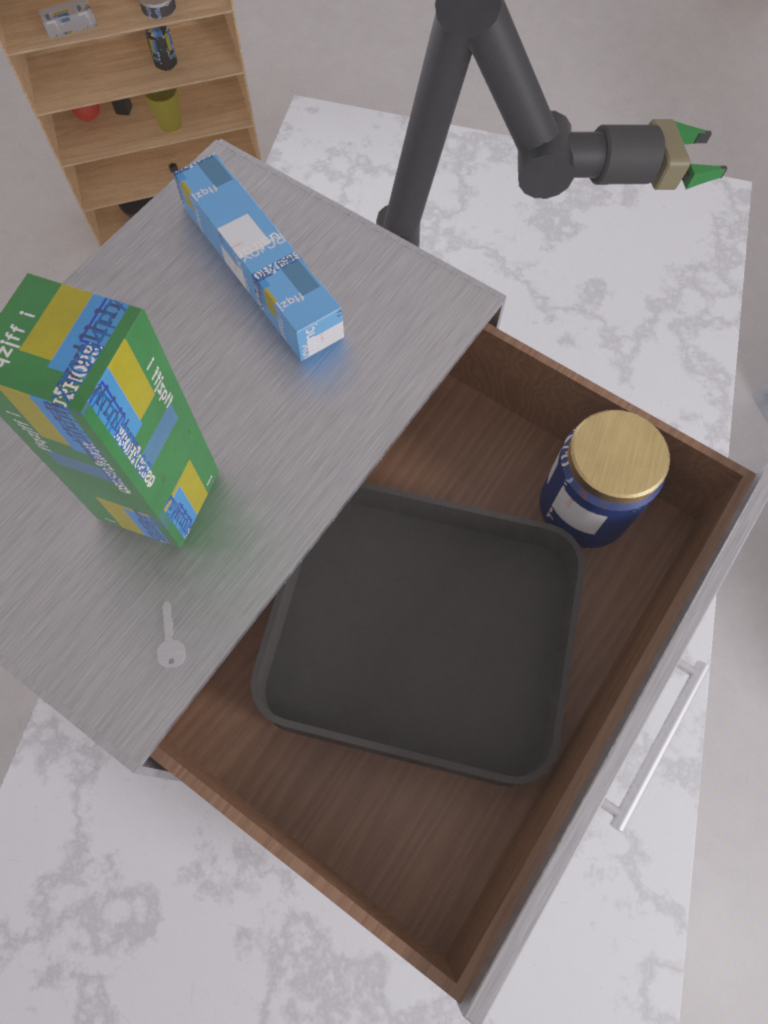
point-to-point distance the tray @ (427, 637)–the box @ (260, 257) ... 0.351 metres.
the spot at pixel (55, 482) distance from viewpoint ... 0.569 metres.
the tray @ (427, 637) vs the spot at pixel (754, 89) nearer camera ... The tray @ (427, 637).
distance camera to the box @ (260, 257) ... 0.604 metres.
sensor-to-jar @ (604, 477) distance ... 0.588 metres.
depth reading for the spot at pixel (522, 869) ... 0.498 metres.
